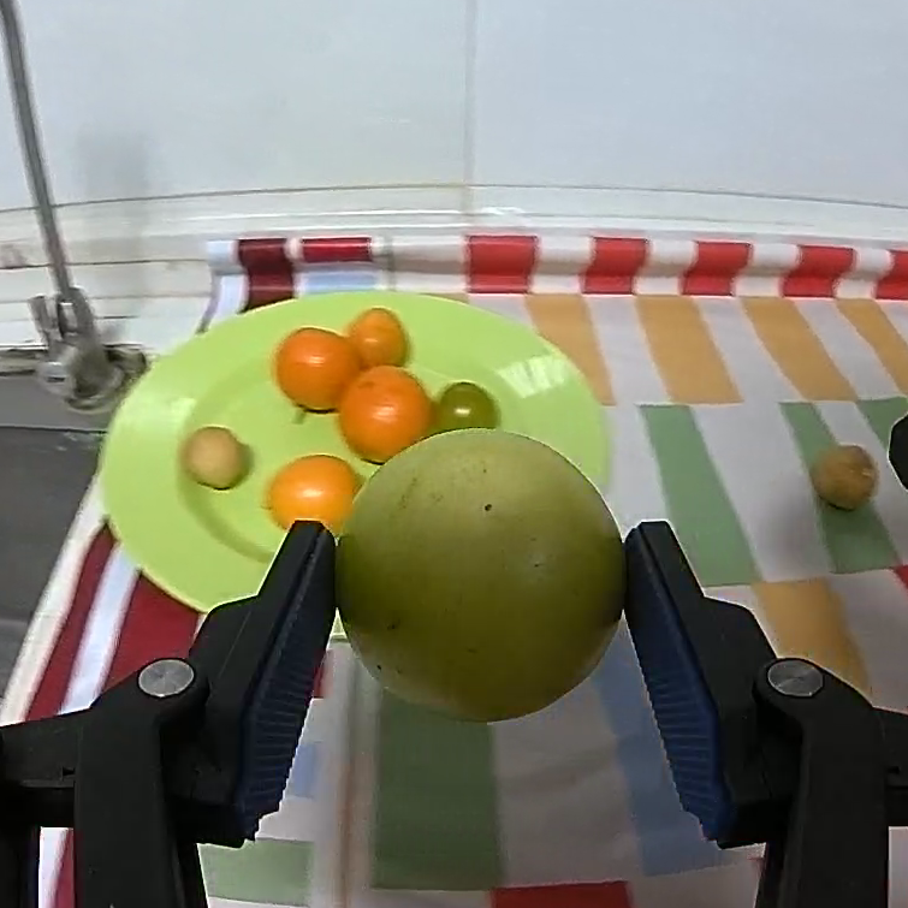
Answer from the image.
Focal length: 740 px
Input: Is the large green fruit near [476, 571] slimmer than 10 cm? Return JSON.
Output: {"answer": true}
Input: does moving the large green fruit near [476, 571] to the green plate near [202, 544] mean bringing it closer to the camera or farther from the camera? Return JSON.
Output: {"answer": "farther"}
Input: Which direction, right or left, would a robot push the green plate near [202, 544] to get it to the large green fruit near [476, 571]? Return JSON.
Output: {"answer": "right"}
